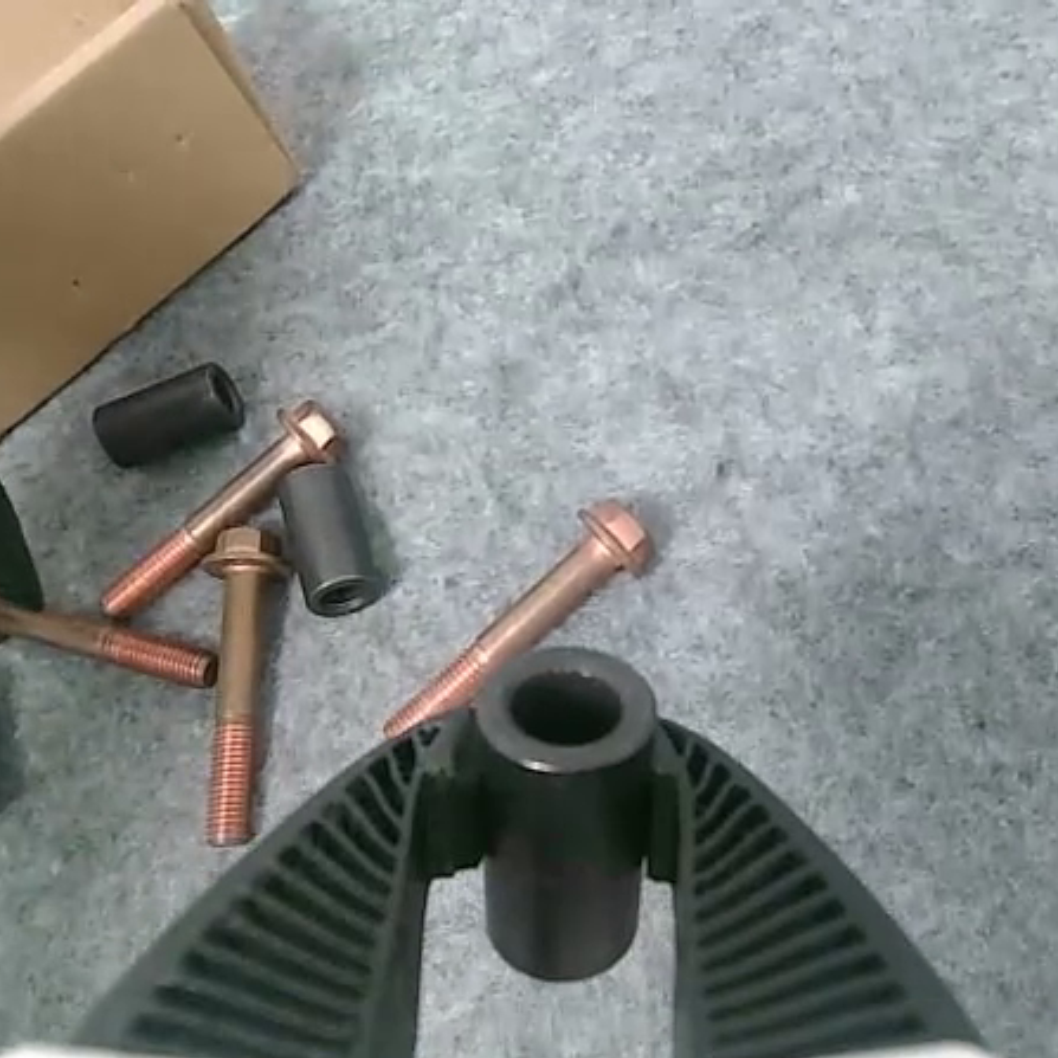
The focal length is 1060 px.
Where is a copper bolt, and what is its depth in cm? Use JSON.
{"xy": [308, 439], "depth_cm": 26.6}
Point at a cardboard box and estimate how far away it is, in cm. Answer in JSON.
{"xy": [57, 155], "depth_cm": 26.3}
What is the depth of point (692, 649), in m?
0.24
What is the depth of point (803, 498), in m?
0.25
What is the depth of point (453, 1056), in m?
0.22
